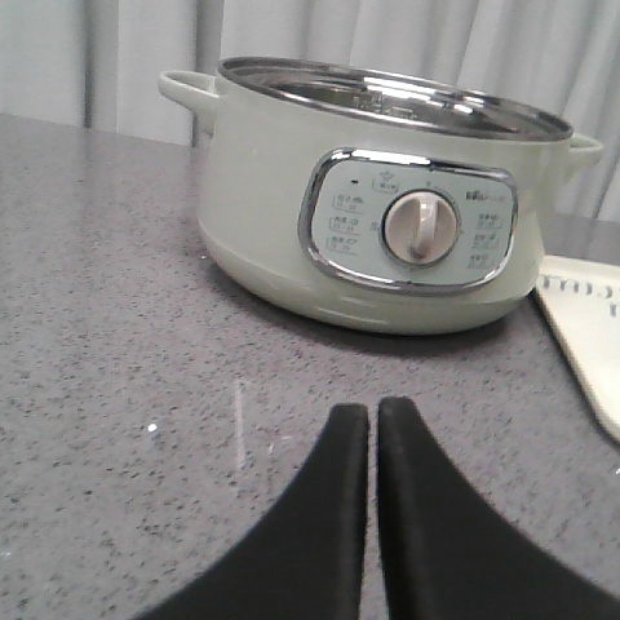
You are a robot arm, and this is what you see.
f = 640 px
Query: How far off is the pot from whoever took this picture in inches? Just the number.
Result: 13.2
